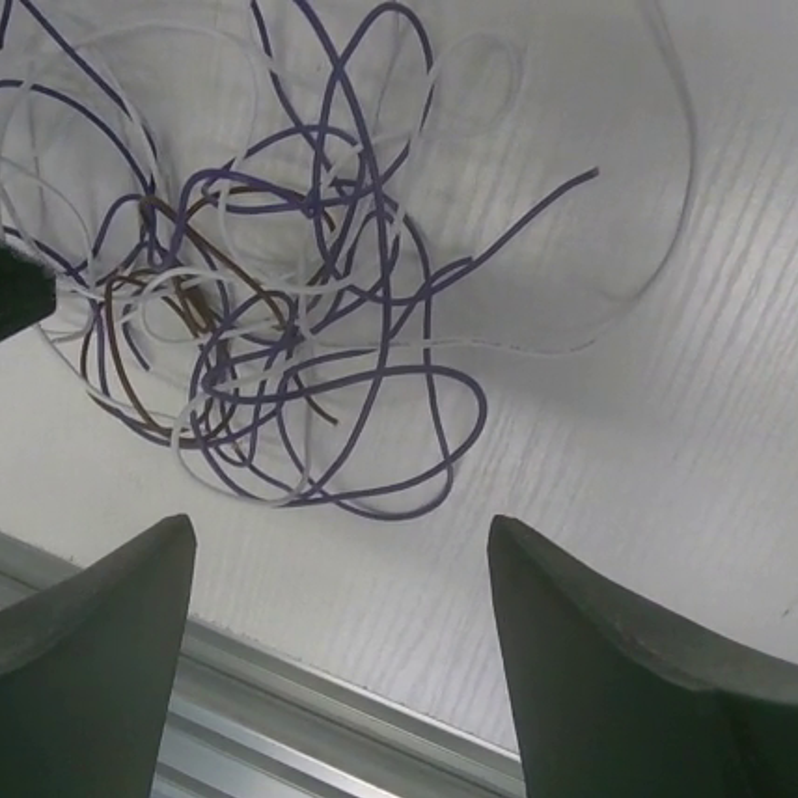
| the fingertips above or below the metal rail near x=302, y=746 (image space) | above |
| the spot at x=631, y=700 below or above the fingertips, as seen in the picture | below |
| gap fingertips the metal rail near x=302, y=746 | 6.5 in |
